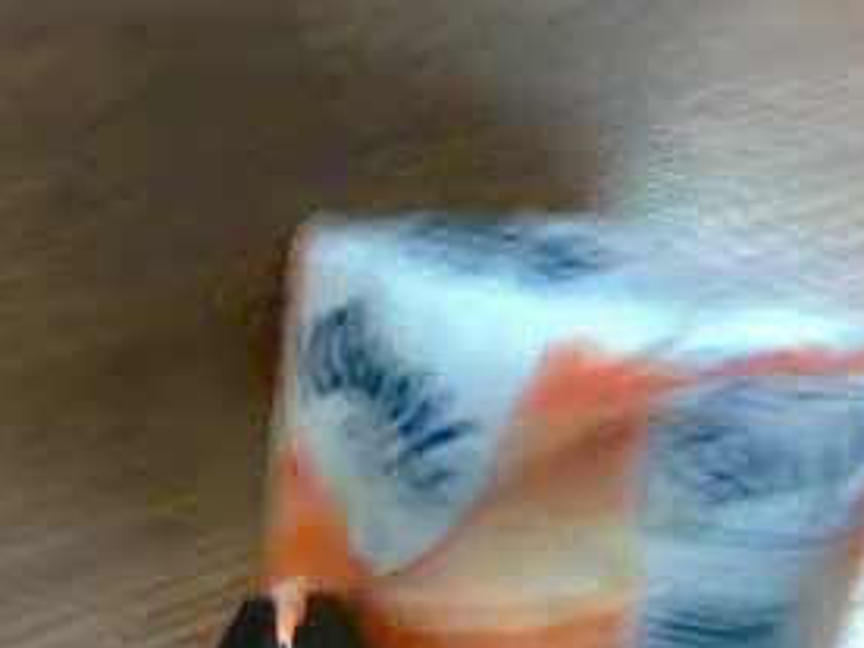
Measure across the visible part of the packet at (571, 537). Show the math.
True size ≈ 5.1 cm
Endpoints: (270, 506), (855, 567)
Apparent size = √((855 − 270)² + (567 − 506)²) = 588 px
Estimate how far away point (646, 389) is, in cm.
7.1
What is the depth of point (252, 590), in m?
0.116
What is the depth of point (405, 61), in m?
0.110
